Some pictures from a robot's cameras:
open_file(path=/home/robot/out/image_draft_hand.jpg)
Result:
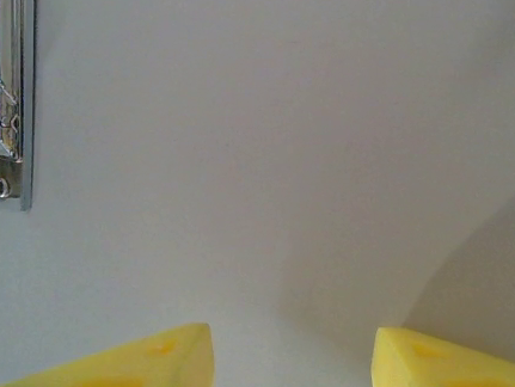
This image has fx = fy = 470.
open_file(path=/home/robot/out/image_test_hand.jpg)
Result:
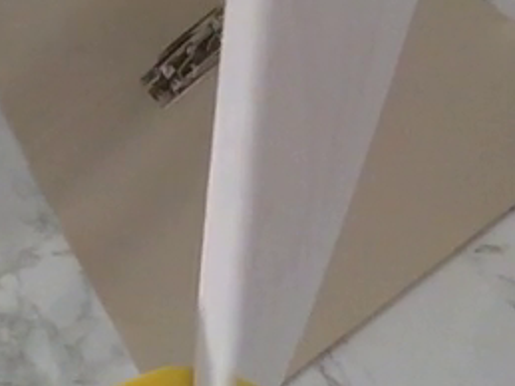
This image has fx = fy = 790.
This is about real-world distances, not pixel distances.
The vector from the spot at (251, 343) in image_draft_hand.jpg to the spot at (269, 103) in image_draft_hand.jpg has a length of 0.05 m.
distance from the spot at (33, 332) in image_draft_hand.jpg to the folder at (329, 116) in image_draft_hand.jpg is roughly 0.12 m
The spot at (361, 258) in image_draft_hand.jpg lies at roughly 0.09 m from the camera.
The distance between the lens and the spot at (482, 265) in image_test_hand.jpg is 0.43 m.
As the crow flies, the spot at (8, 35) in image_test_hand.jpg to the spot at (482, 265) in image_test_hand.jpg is 0.41 m.
